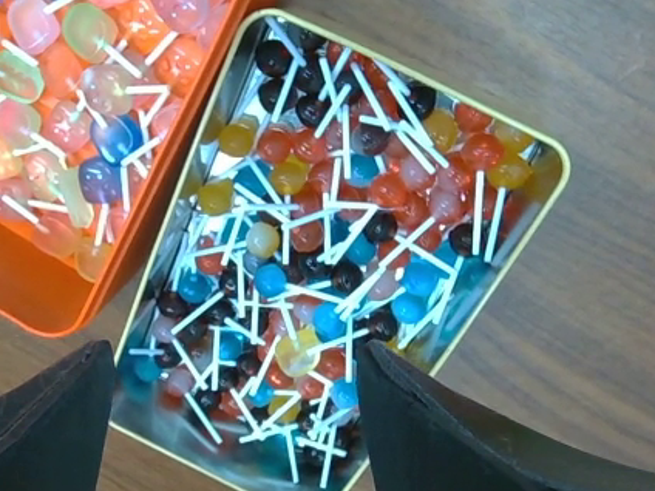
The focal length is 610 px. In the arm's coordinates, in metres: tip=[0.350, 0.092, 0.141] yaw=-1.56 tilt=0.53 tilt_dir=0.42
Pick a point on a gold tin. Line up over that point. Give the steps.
Gold tin: pixel (158, 426)
Where the gripper would land: (294, 225)
Error right in the picture ≈ -0.060 m
Error up in the picture ≈ -0.102 m
Picture right, in the arm's axes = (cos(yaw), sin(yaw)) = (cos(-1.56), sin(-1.56)) = (0.011, -1.000)
Picture up, in the arm's axes = (-sin(yaw), cos(yaw)) = (1.000, 0.011)
Move = error right × picture right + error up × picture up = -0.060 × (0.011, -1.000) + (-0.102) × (1.000, 0.011) = (-0.103, 0.059) m
Goal = tip + move = (0.350, 0.092) + (-0.103, 0.059) = (0.247, 0.151) m
Length of the move = √((-0.103)² + 0.059²) = 0.119 m
Lined up to begin with (within 0.02 m)? 0.119 ≥ 0.02, so no
